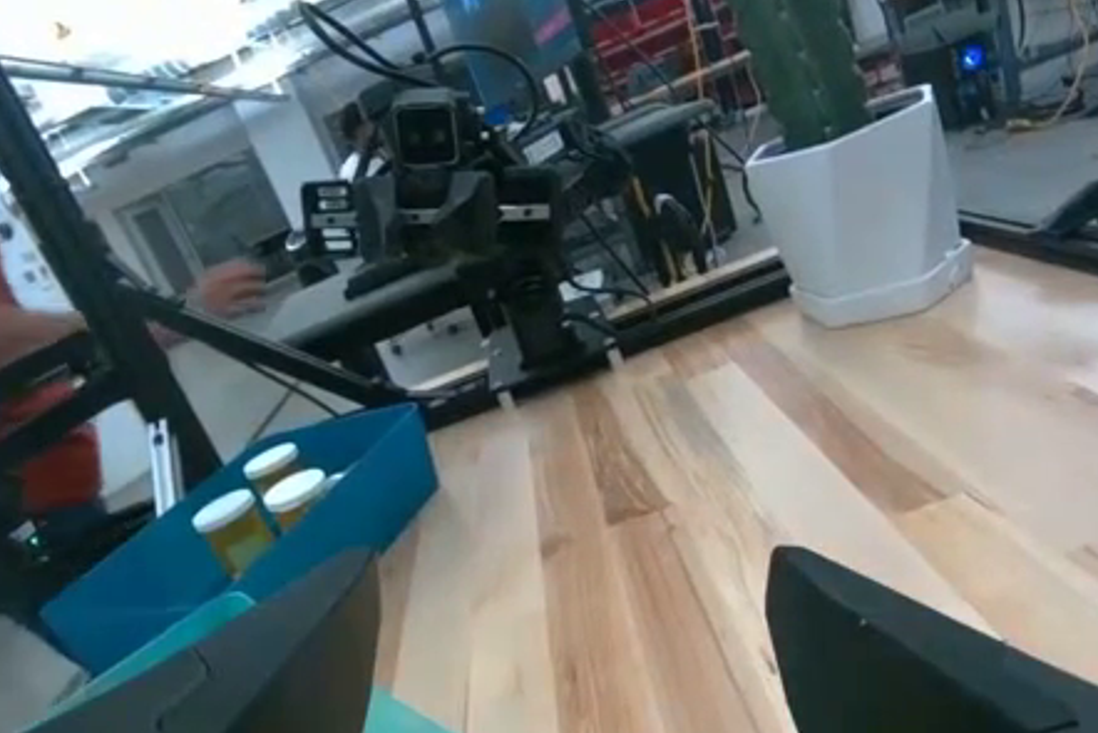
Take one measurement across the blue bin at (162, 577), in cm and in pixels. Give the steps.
Physical size ~ 29.3 cm
Opposite edges: (43, 617), (428, 449)
Apparent size = sqrt((428 - 43)**2 + (617 - 449)**2) = 420 px
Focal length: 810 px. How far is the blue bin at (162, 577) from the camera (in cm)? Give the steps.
Depth = focal length * physical size / apparent size = 810 * 29.3 / 420 = 56.5 cm
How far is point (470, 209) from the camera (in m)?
0.560
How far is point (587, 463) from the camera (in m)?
0.587
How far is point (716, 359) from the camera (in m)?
0.670
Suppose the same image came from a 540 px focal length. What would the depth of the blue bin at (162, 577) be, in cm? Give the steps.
Depth = focal length * physical size / apparent size = 540 * 29.3 / 420 = 37.7 cm
